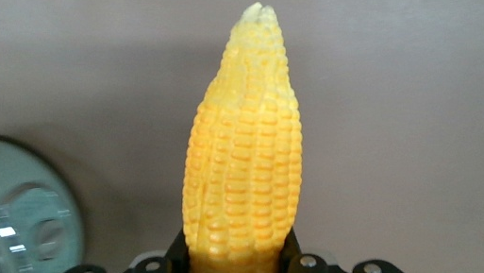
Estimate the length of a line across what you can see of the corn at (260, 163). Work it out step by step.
Physical size ≈ 4.1 cm
Edges: (185, 160), (301, 166)
Apparent size = √((301 - 185)² + (166 - 160)²) = 116 px
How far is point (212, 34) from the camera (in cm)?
40.9
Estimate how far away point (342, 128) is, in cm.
41.3
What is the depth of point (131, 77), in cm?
42.8
